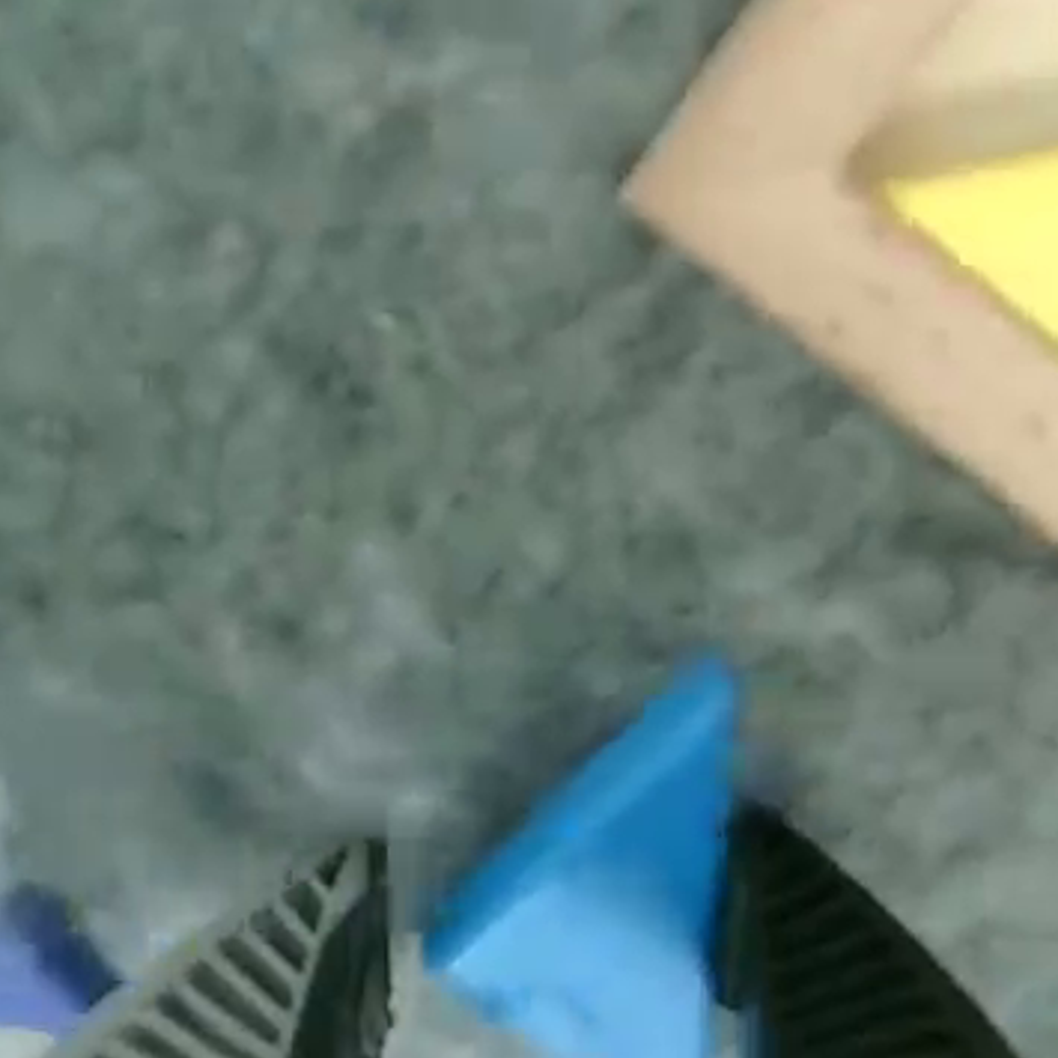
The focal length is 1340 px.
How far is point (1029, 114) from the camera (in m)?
0.09
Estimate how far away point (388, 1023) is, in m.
0.12
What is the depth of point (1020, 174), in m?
0.09
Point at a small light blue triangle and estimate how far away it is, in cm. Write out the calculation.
Position in the image: (606, 919)
Endpoints: (458, 887), (719, 907)
Size in pixels = √((719 − 458)² + (907 − 887)²) = 262 px
Actual size ≈ 2.2 cm
Distance from the camera = focal length × actual size ÷ size in pixels = 1340 × 2.2 ÷ 262 = 11.3 cm
